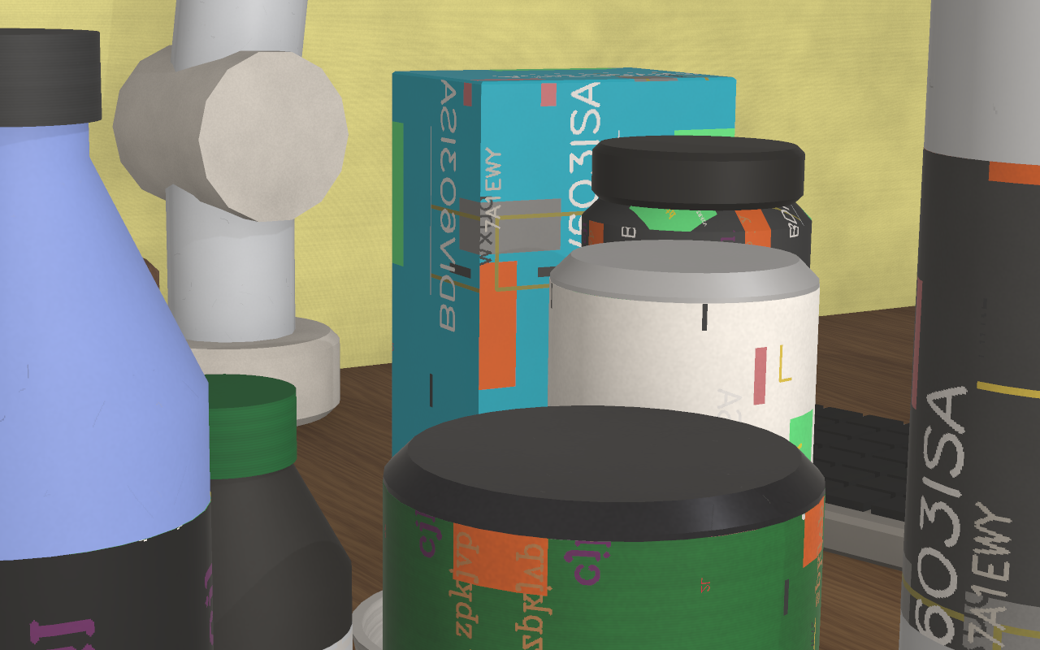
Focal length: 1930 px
What's the depth of the spot at pixel (386, 520) in this frame? (Unit: cm)
31.7 cm
Tell me how far into the scene the spot at pixel (244, 157) sits, measured from the camera. (Unit: cm)
77.8 cm
Estimate the camera's range to the spot at pixel (38, 158). (Unit: cm)
28.0 cm
Estimate the distance between the camera and the spot at pixel (852, 532). (Unit: cm)
63.1 cm
Has the spot at pixel (305, 543) got more than 50 cm of space between it and the camera?
no
